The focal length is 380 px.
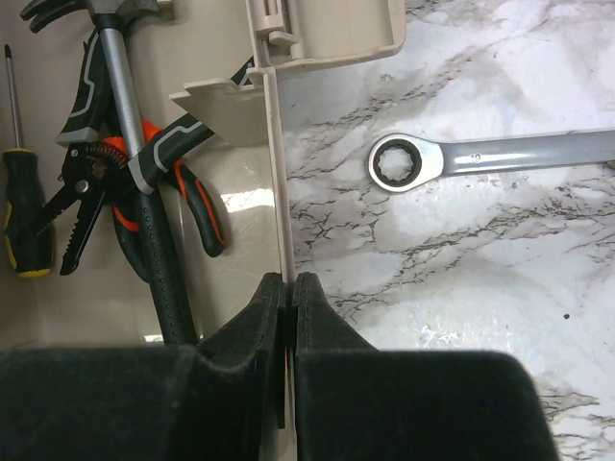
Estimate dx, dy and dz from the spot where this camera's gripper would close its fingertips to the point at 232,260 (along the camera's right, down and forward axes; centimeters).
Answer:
(-4.4, -0.1, 9.5)

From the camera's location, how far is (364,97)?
23.6 centimetres

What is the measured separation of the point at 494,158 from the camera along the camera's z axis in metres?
0.225

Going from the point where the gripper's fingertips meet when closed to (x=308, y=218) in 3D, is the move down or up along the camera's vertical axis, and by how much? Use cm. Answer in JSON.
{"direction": "up", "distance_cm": 2.9}

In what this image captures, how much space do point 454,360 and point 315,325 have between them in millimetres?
60

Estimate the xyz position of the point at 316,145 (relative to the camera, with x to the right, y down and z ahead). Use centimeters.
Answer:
(0.4, -5.6, 24.1)

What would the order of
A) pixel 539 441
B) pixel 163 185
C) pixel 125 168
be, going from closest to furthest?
pixel 539 441, pixel 125 168, pixel 163 185

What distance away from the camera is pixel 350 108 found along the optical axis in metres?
0.237

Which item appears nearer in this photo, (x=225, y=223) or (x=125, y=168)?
(x=125, y=168)

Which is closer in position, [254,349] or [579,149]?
[254,349]

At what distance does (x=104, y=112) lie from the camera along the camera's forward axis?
8.89 inches

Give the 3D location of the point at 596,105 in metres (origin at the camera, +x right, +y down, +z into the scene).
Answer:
(0.169, -0.075, 0.220)

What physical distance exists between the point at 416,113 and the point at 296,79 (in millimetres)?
79

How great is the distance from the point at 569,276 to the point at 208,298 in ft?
0.740

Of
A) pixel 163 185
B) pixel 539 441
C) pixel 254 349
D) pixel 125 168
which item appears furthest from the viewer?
pixel 163 185

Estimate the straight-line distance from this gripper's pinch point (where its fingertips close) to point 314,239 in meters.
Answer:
0.097

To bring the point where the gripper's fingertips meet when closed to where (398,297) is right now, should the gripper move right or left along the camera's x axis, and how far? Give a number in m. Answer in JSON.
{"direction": "right", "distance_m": 0.062}

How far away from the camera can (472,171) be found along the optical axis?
23.0 centimetres

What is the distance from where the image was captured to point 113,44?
0.724 feet

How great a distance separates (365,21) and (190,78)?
14.4 cm

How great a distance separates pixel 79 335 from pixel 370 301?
0.654 feet

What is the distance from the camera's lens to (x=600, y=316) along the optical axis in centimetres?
22.6

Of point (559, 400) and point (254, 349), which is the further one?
point (559, 400)

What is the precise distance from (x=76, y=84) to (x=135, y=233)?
0.115m

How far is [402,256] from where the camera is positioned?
23.8 cm

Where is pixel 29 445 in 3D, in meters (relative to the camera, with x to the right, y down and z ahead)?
(-0.022, 0.017, 0.029)

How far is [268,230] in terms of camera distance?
0.789 ft
